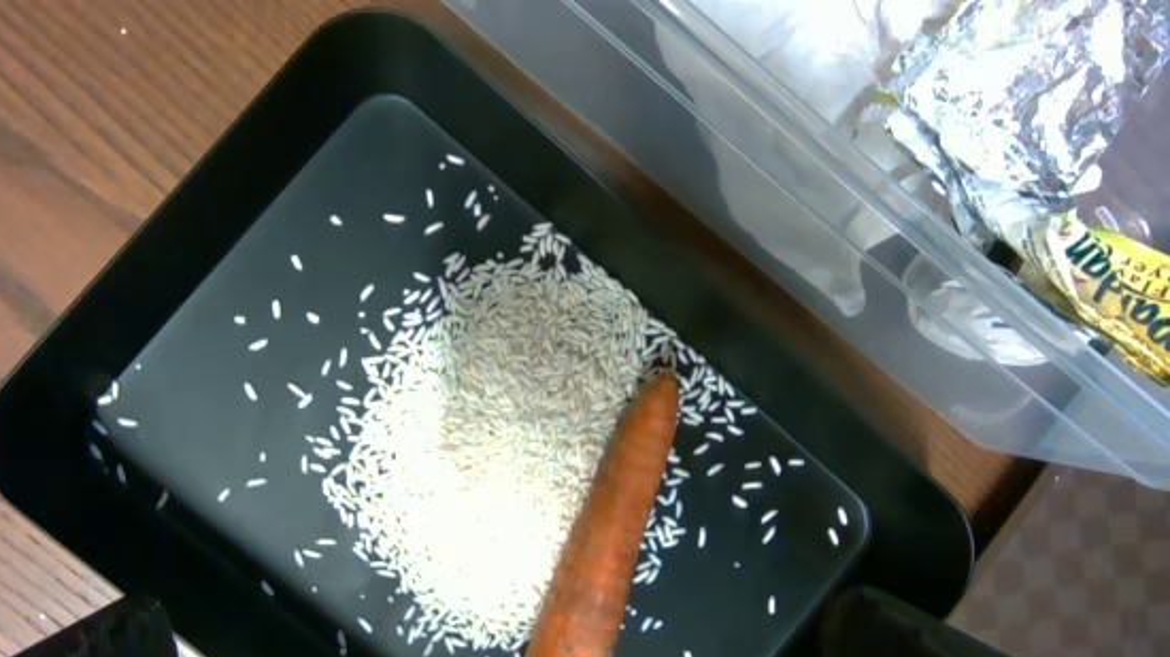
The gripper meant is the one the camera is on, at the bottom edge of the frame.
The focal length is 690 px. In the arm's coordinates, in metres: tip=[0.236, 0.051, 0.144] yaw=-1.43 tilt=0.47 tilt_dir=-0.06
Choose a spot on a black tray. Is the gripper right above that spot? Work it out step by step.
Black tray: pixel (373, 75)
Where the gripper would land: (447, 481)
Error right in the picture ≈ -0.027 m
Error up in the picture ≈ 0.139 m
Picture right, in the arm's axes = (cos(yaw), sin(yaw)) = (cos(-1.43), sin(-1.43)) = (0.140, -0.990)
Picture up, in the arm's axes = (-sin(yaw), cos(yaw)) = (0.990, 0.140)
Move = error right × picture right + error up × picture up = -0.027 × (0.140, -0.990) + 0.139 × (0.990, 0.140) = (0.134, 0.046) m
Target = tip + move = (0.236, 0.051) + (0.134, 0.046) = (0.370, 0.097) m
Distance to move = √(0.134² + 0.046²) = 0.142 m
Lined up (within 0.02 m)? 0.142 ≥ 0.02, so no
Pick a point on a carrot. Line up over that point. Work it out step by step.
Carrot: pixel (571, 647)
Where the gripper would land: (447, 481)
Error right in the picture ≈ 0.040 m
Error up in the picture ≈ -0.051 m
Picture right, in the arm's axes = (cos(yaw), sin(yaw)) = (cos(-1.43), sin(-1.43)) = (0.140, -0.990)
Picture up, in the arm's axes = (-sin(yaw), cos(yaw)) = (0.990, 0.140)
Move = error right × picture right + error up × picture up = 0.040 × (0.140, -0.990) + (-0.051) × (0.990, 0.140) = (-0.045, -0.047) m
Target = tip + move = (0.236, 0.051) + (-0.045, -0.047) = (0.191, 0.004) m
Distance to move = √((-0.045)² + (-0.047)²) = 0.065 m
Lined up before the move (within 0.02 m)? 0.065 ≥ 0.02, so no
